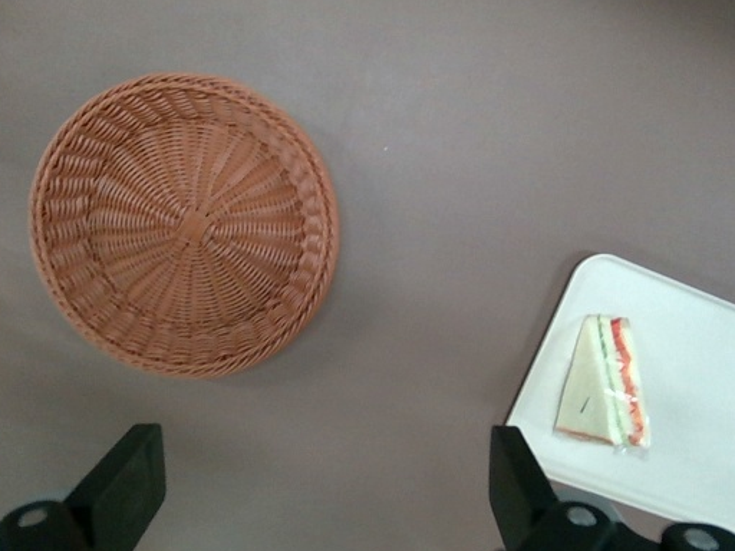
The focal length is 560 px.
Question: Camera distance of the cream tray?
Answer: ~66.4 cm

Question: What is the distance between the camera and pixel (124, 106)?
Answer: ~51.8 cm

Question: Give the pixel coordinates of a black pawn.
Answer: no black pawn in view

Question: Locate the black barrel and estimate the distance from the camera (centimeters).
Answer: can't see any black barrel

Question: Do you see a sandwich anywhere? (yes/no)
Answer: yes

